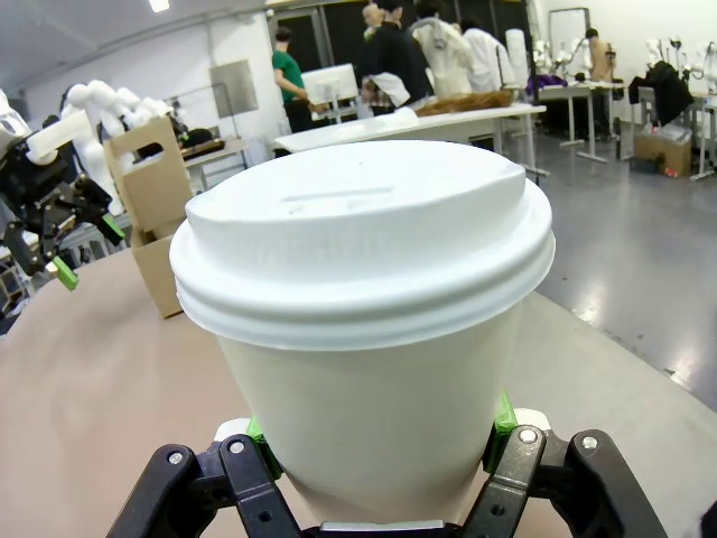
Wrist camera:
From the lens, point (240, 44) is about 490.7 cm away.
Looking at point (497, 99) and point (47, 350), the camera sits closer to point (47, 350).
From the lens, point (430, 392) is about 7.7 cm away.
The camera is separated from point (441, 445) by 8.9 cm.
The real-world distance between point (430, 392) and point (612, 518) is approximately 5.0 cm.
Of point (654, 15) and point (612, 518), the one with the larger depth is point (654, 15).
